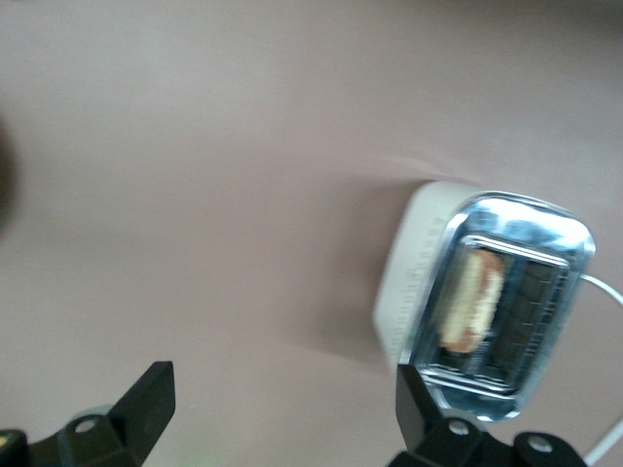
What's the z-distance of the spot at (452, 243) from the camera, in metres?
About 0.368 metres
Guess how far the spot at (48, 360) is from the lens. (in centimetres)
About 58.3 centimetres
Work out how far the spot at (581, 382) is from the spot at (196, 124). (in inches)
About 28.0 inches
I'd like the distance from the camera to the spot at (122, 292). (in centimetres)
About 56.1 centimetres
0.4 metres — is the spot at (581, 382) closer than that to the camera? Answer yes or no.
No
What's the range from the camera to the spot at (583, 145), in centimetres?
About 52.1 centimetres
